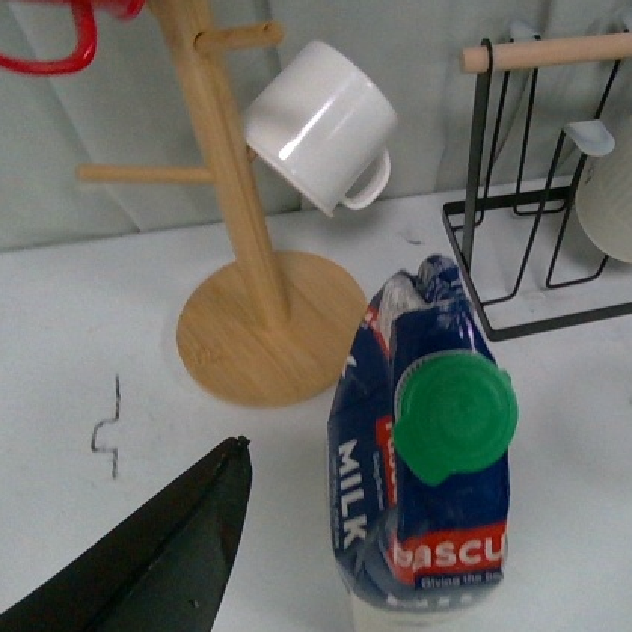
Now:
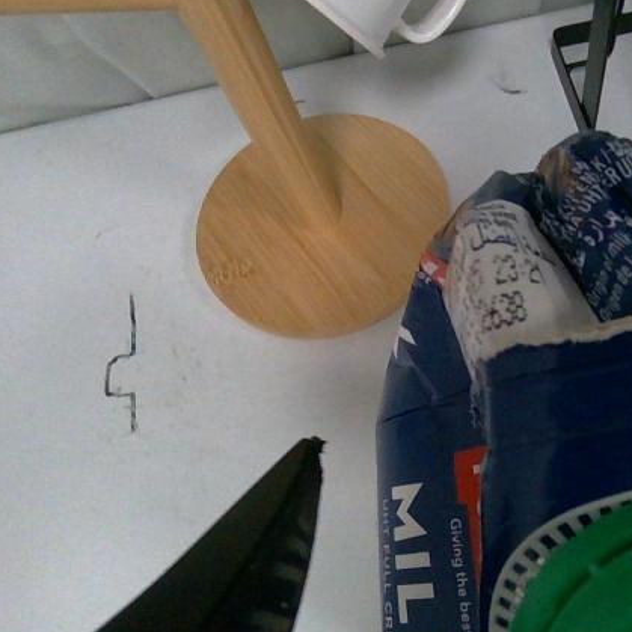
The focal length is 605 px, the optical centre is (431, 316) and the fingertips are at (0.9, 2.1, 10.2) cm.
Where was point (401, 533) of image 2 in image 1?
[344, 469]
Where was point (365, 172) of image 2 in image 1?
[308, 292]
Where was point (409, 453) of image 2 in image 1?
[349, 427]
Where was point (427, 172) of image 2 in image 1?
[353, 294]
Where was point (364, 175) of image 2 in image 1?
[307, 294]
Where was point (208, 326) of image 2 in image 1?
[181, 399]
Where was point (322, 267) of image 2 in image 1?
[274, 356]
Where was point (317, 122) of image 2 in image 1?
[274, 257]
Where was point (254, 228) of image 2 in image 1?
[223, 328]
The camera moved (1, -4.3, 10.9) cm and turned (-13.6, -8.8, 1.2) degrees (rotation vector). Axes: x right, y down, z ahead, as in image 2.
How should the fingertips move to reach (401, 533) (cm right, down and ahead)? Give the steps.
In image 1: (344, 469)
Lens distortion: small
With the camera's turn undone = (344, 469) rotated by (13.6, 8.8, -1.2) degrees = (441, 322)
Shift in y = 322 - 533 = -211 px
Pixels from centre = 322 - 316 = 6 px
Depth = (focal length * move down - pixels from centre * move ahead) / shift = (605 * (-4.3) - 6 * 10.9) / (-211) = (-2601.5 - 65.4) / (-211) = -2666.9 / (-211) = 12.6 cm
Right of the camera = (x - centre x) * depth / focal length = (401 - 431) * 12.6 / 605 = -0.6 cm
Down from the camera = (y - centre y) * depth / focal length = (533 - 316) * 12.6 / 605 = 4.5 cm
Offset = (right, down, depth) - fingertips = (-0.6, 4.5, 12.6) - (0.9, 2.1, 10.2) = (-1.5, 2.4, 2.4) cm
If I closed now, would that point be between the fingertips? no
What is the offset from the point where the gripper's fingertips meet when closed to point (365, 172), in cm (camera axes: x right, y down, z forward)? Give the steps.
In image 1: (308, 292)
Lens distortion: small
With the camera's turn undone = (308, 292) rotated by (13.6, 8.8, -1.2) degrees = (398, 147)
Shift in x = 398 - 365 = 33 px
Pixels from centre = 398 - 431 = -33 px
Depth = (focal length * move right - pixels from centre * move ahead) / shift = (605 * 1 - (-33) * 10.9) / 33 = (605 - (-359.7)) / 33 = 964.7 / 33 = 29.2 cm
Right of the camera = (x - centre x) * depth / focal length = (365 - 431) * 29.2 / 605 = -3.2 cm
Down from the camera = (y - centre y) * depth / focal length = (172 - 316) * 29.2 / 605 = -7.0 cm
Offset = (right, down, depth) - fingertips = (-3.2, -7.0, 29.2) - (0.9, 2.1, 10.2) = (-4.1, -9.1, 19.0) cm
If I closed now, would that point be between the fingertips? no
